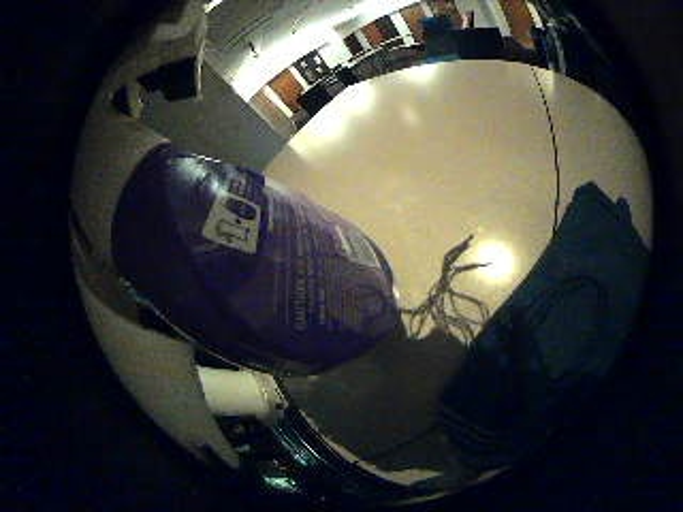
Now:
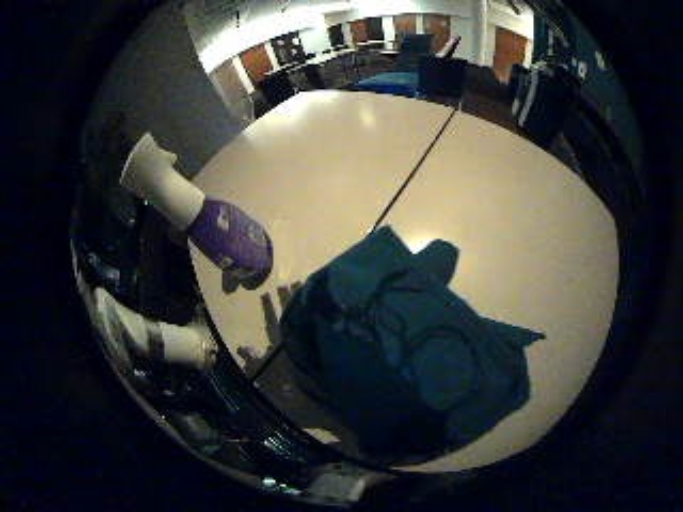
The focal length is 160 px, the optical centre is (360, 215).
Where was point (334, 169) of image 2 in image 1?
[449, 128]
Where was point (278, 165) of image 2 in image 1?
[356, 145]
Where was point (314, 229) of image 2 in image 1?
[470, 211]
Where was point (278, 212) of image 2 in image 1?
[383, 197]
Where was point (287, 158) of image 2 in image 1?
[366, 135]
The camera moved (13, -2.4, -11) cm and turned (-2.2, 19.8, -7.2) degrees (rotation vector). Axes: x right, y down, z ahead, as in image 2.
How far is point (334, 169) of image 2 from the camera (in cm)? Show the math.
Same point in image 1: (449, 128)
Lens distortion: too large to triangulate
Depth by eye ≈ 33.9 cm
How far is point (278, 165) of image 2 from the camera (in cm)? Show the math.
Same point in image 1: (356, 145)
Lens distortion: too large to triangulate
Depth by eye ≈ 39.3 cm
